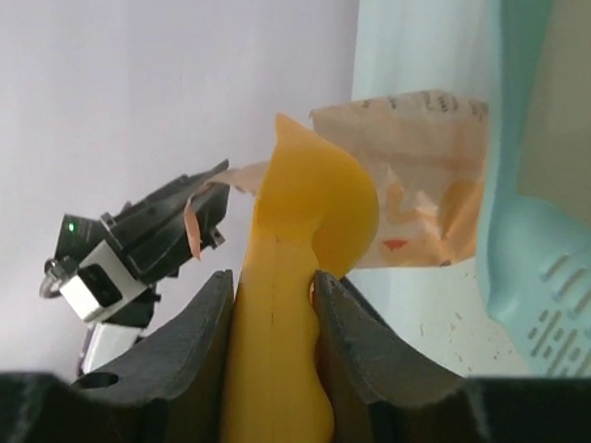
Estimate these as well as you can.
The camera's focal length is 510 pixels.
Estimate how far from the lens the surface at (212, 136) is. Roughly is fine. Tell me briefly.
1023 millimeters from the camera.
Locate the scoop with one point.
(272, 295)
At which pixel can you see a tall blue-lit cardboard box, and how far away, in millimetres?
I don't see a tall blue-lit cardboard box.
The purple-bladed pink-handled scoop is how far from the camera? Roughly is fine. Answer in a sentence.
I can't find the purple-bladed pink-handled scoop in this picture.
